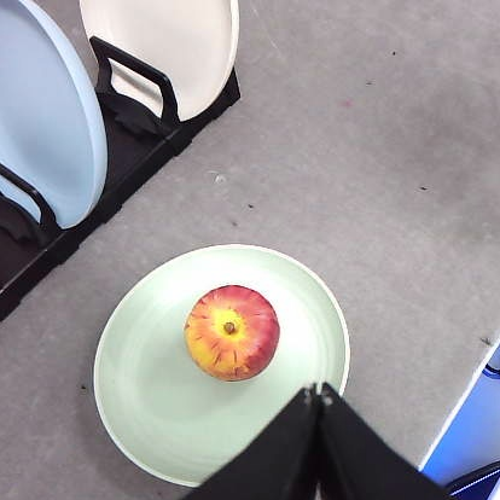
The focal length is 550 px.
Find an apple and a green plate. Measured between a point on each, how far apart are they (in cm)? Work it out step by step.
Apple: at (232, 331), depth ≈ 39.7 cm
Green plate: at (156, 397), depth ≈ 44.3 cm
Offset in the image plane ≈ 8.9 cm
Depth offset = 44.3 - 39.7 = 4.6 cm
Distance = sqrt(offset in the image plane^2 + depth offset^2) = sqrt(8.9^2 + 4.6^2) = 10.0 cm
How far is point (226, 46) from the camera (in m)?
0.502
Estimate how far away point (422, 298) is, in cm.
47.7
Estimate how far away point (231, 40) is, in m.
0.490
